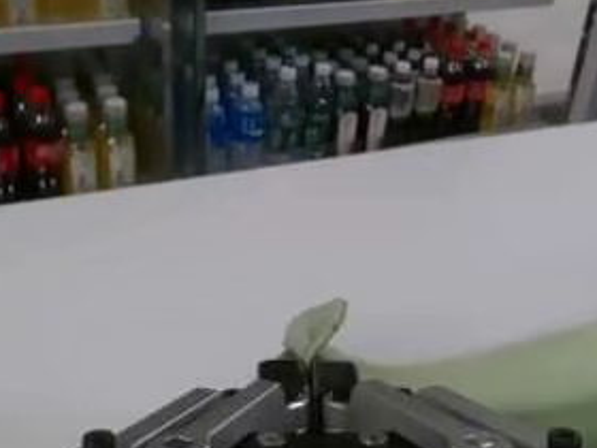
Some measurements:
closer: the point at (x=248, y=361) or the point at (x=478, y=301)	the point at (x=248, y=361)
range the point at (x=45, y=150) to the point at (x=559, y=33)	192.9 centimetres
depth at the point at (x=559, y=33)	246.5 centimetres
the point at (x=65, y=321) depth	39.7 centimetres
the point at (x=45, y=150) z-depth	118.9 centimetres
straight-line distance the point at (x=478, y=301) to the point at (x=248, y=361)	15.7 centimetres
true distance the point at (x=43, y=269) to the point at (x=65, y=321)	5.4 centimetres
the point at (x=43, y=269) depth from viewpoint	43.5 centimetres
